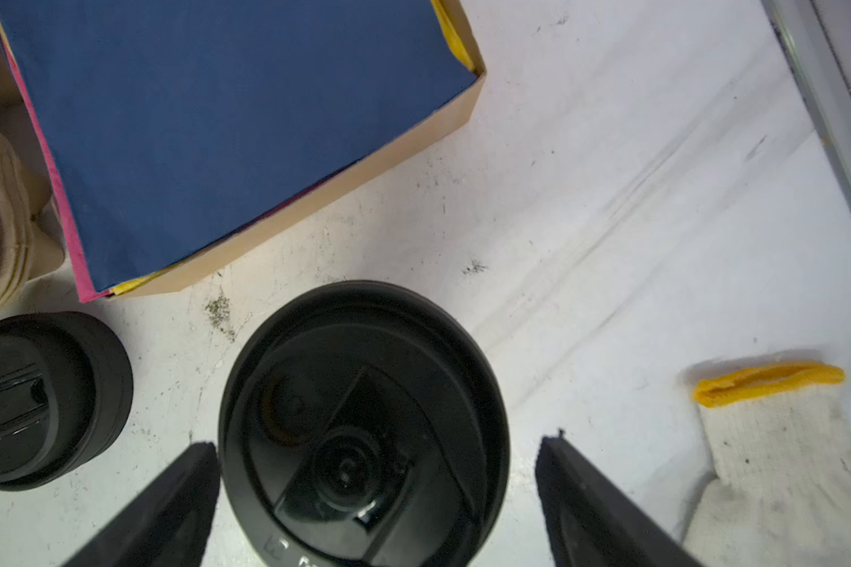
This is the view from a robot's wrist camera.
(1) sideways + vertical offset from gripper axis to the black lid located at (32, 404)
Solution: Move 0.185 meters left and 0.075 meters down.
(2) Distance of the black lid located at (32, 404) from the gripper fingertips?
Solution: 0.216 meters in a straight line.
